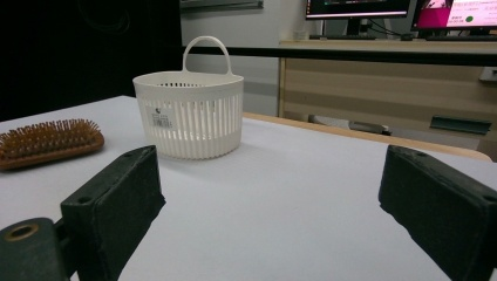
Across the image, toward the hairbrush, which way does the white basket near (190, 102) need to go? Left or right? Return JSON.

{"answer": "left"}

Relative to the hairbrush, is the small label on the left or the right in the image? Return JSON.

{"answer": "right"}

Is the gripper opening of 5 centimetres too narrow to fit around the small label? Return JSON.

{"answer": false}

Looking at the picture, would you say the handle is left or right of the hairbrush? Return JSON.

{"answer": "right"}

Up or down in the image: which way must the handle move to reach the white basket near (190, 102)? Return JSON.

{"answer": "down"}

